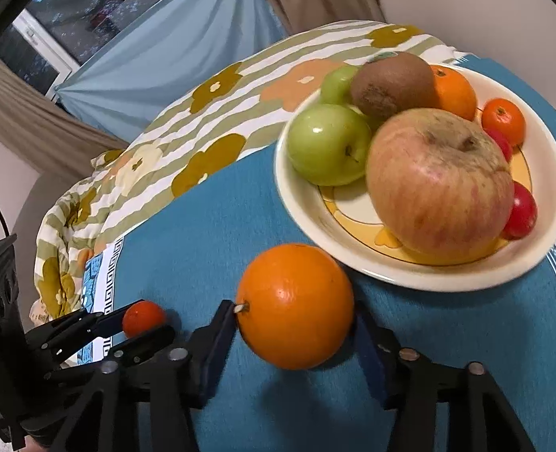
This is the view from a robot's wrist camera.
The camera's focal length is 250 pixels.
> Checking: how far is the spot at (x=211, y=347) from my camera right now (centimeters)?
Approximately 7.9 centimeters
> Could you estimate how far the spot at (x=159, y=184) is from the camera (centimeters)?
Approximately 71.6 centimeters
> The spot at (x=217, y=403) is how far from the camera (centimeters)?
Approximately 13.1 centimeters
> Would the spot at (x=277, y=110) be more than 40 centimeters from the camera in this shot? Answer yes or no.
Yes
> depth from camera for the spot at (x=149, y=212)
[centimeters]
Approximately 68.1 centimeters
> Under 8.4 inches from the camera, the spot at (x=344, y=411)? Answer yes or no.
Yes
